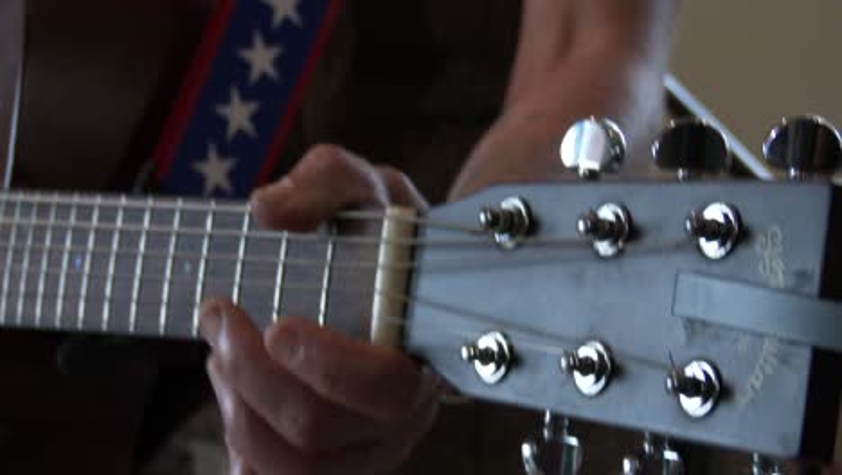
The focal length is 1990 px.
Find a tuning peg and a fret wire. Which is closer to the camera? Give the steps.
Tuning peg: pixel (691, 150), depth ≈ 56.2 cm
Fret wire: pixel (170, 268), depth ≈ 74.9 cm
Comparison: 56.2 < 74.9
Closer to the camera: tuning peg
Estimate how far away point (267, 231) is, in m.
0.694
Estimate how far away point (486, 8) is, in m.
0.916
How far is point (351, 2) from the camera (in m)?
0.930
